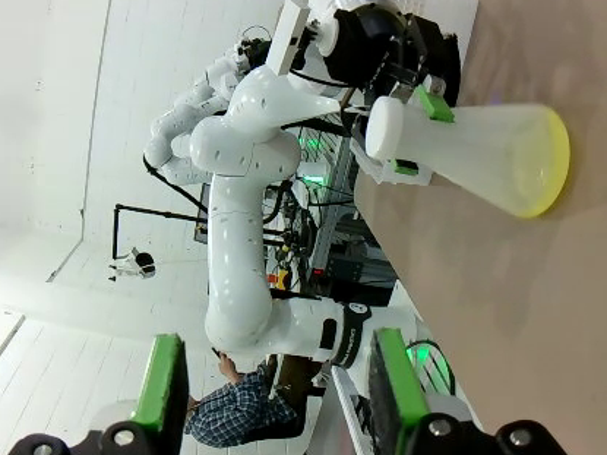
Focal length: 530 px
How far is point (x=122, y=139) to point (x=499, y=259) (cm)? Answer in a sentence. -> The Euclidean distance from point (x=122, y=139) to point (x=499, y=259) measures 427.6 centimetres.
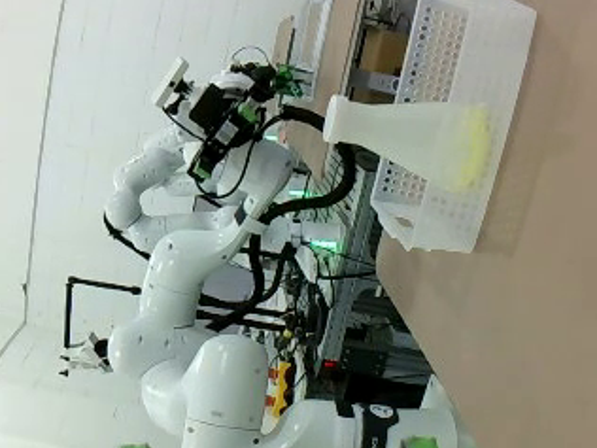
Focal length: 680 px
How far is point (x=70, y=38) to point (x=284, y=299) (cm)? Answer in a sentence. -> The Euclidean distance from point (x=70, y=38) to point (x=284, y=299) measures 256.9 centimetres.
